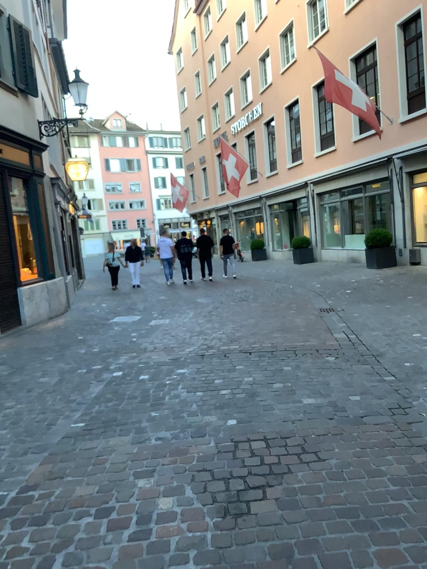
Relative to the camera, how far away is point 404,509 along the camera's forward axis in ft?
7.11

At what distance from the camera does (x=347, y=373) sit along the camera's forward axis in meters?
4.27

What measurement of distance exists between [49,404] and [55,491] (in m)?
1.60

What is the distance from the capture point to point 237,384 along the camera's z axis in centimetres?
419

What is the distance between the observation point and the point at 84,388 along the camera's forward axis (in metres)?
4.47

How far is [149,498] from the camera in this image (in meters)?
2.43

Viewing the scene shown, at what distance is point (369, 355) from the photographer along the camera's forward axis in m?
4.74

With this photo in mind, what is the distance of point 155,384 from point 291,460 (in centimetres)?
196

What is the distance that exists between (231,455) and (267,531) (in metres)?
0.76

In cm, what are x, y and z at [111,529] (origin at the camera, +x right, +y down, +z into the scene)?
(-47, 116, 220)

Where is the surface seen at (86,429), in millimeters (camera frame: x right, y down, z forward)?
(-918, 1100, 3479)

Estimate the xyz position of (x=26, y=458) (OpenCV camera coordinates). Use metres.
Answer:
(-1.21, 1.17, 3.11)

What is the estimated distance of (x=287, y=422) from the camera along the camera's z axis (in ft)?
10.7

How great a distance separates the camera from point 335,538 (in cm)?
199

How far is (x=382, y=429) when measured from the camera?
3.04 metres
